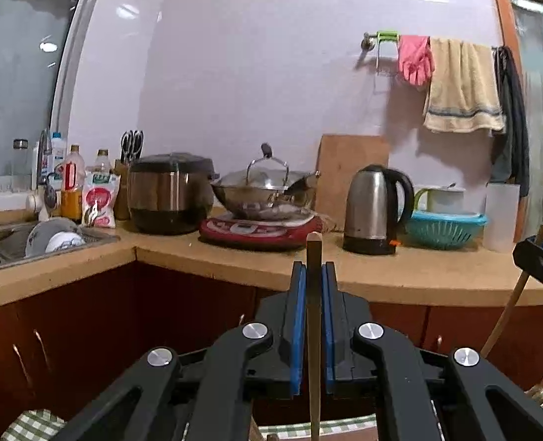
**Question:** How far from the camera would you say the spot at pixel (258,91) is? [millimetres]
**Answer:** approx. 1189 millimetres

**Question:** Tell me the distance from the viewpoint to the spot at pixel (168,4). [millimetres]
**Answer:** approx. 1311 millimetres

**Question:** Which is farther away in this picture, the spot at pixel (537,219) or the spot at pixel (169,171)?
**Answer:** the spot at pixel (537,219)

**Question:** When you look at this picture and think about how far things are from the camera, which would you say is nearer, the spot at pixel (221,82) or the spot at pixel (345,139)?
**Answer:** the spot at pixel (345,139)

